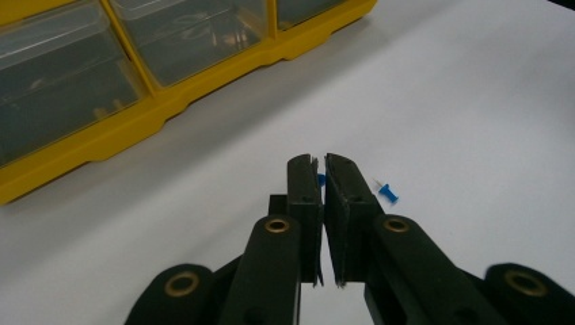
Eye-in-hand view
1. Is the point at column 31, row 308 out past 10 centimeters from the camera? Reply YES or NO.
YES
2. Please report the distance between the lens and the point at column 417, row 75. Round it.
Estimated at 0.28 meters.
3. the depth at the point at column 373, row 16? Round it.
Estimated at 0.34 meters.
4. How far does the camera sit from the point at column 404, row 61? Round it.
Its depth is about 0.29 meters.
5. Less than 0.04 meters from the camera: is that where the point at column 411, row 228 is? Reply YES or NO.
NO
